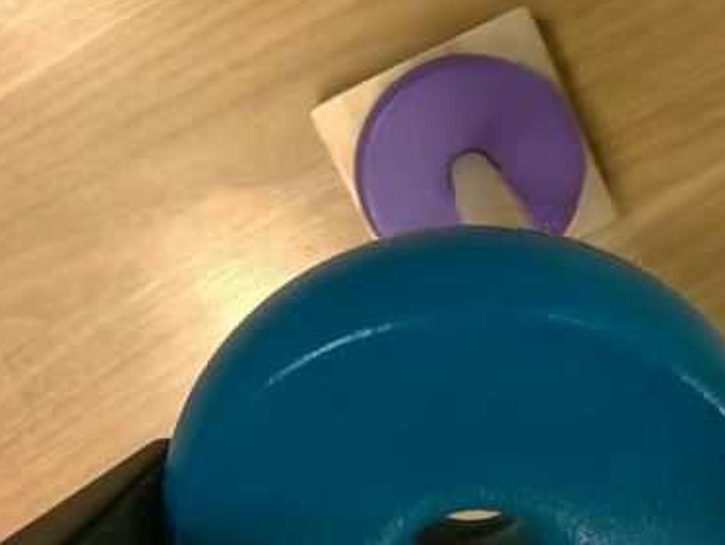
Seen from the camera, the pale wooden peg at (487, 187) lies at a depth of 0.216 metres.
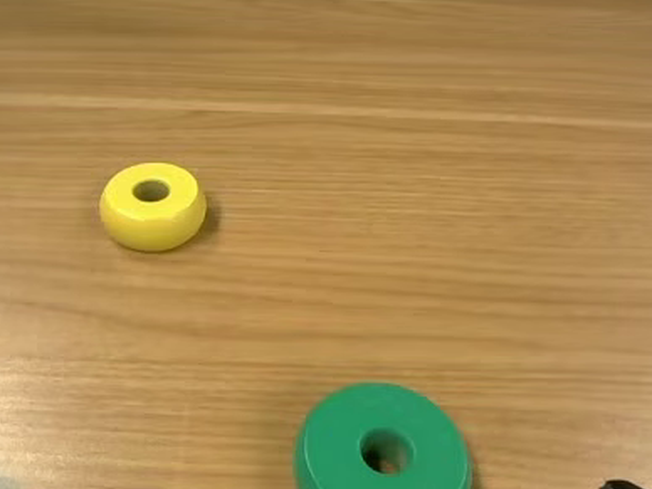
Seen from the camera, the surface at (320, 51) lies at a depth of 0.457 metres.
